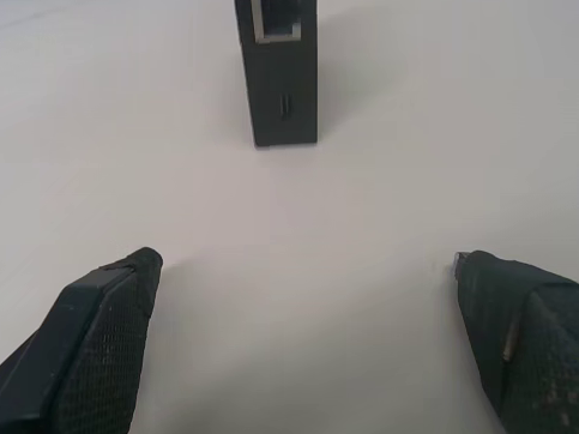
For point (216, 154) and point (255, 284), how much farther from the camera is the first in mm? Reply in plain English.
34 millimeters.
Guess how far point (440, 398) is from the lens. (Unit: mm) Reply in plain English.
The camera is 91 millimeters from point (440, 398).
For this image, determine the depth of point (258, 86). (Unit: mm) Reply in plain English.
I'd say 129 millimeters.
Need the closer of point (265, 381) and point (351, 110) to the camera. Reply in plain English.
Point (265, 381), by the look of it.
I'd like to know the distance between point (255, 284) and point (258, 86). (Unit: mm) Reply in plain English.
Straight line: 54 millimeters.
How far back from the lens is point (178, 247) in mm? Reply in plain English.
Roughly 120 millimeters from the viewpoint.
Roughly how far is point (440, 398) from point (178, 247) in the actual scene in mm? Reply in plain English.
Estimated: 70 millimeters.
